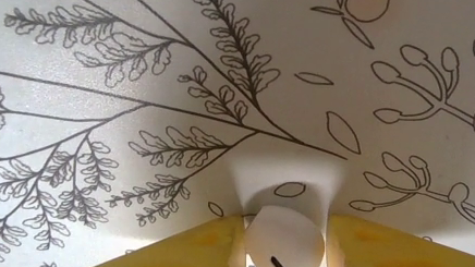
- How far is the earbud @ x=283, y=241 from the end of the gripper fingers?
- 0.008 m
